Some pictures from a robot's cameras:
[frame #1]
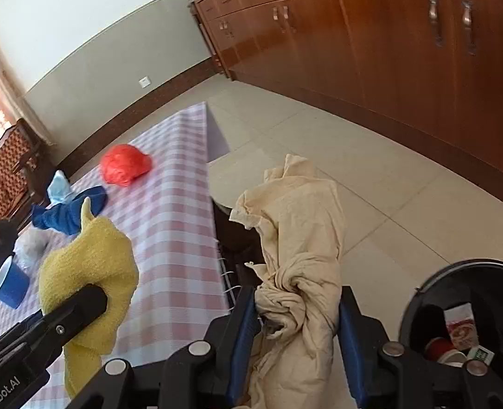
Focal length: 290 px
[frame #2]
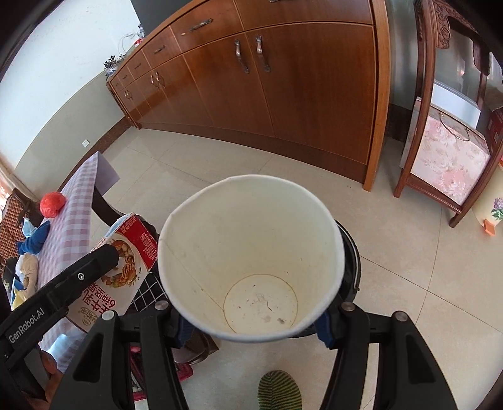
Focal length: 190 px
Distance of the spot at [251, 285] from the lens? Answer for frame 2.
131 mm

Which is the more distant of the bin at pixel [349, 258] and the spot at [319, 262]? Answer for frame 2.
the bin at pixel [349, 258]

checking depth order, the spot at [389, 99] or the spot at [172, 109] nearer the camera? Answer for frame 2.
the spot at [389, 99]

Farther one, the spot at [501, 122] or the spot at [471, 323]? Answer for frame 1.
the spot at [501, 122]

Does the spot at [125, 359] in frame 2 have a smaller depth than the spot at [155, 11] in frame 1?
yep

